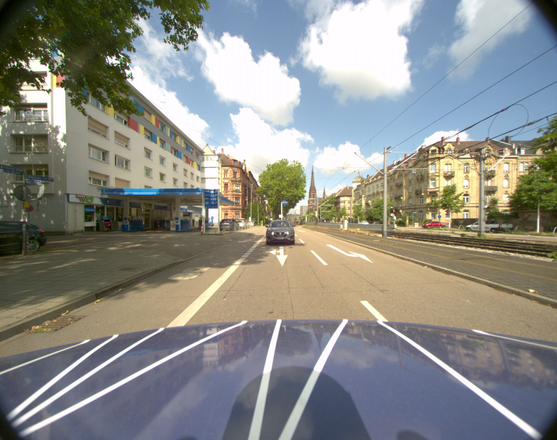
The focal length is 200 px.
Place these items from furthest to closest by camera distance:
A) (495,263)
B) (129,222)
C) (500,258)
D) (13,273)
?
(129,222)
(500,258)
(495,263)
(13,273)

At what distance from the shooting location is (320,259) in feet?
26.6

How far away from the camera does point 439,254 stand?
854 centimetres

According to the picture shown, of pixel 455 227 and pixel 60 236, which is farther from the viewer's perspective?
pixel 455 227

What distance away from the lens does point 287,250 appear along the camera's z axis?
10.7m

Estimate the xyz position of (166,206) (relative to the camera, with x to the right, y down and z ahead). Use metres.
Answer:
(-19.55, -2.74, 33.67)

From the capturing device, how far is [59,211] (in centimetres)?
1806

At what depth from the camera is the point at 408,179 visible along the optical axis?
5447 cm

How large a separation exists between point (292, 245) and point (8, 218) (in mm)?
26390

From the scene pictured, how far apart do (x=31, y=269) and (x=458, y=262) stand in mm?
14295

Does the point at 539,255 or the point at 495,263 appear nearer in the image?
the point at 495,263

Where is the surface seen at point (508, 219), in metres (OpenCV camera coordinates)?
(29.97, -0.34, 25.65)

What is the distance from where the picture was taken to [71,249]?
1072cm

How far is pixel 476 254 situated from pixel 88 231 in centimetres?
3050

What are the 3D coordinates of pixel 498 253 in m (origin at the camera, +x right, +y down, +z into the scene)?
(10.45, 1.49, 9.34)

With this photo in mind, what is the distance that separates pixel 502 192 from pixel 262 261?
6519 cm

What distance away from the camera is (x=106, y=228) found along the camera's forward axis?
21421mm

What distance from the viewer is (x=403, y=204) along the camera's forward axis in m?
56.4

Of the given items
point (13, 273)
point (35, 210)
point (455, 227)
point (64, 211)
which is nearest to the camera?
point (13, 273)

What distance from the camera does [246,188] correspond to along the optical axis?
5878 cm

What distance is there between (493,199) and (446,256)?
56932mm

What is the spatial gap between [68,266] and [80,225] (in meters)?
17.7

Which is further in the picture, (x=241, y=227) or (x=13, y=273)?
(x=241, y=227)
